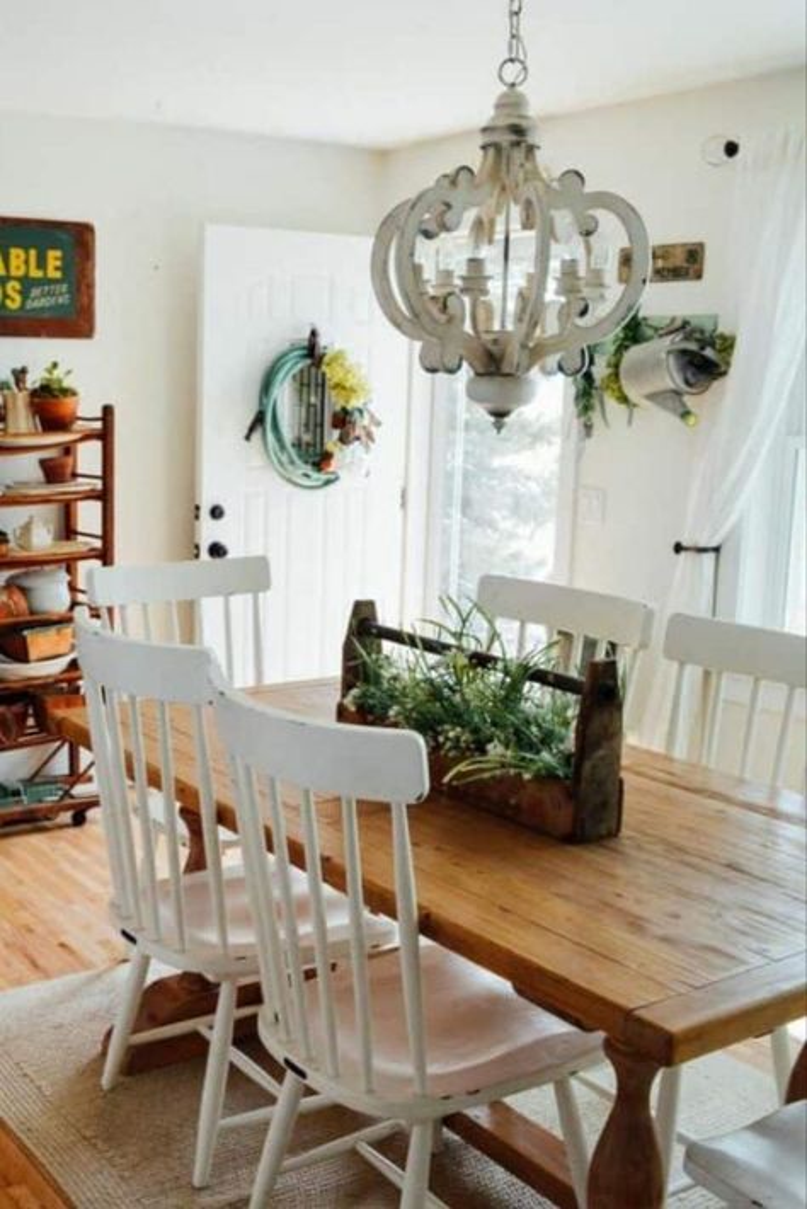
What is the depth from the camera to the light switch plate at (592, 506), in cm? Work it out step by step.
Opposite edges: (592, 486), (592, 525)
True size parallel to the image plane: about 13.2 cm
Size in the image = 525 - 486 = 39 px
Focal length: about 1380 px
Depth = focal length * true size / size in the image = 1380 * 13.2 / 39 = 467.1 cm
